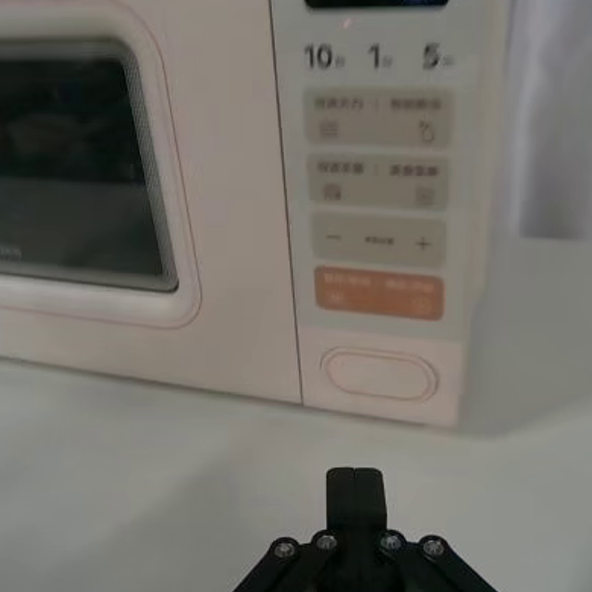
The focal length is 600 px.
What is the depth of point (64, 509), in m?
0.28
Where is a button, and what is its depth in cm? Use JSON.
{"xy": [375, 371], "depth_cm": 29.4}
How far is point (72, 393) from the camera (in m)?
0.35
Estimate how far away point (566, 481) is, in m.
0.29
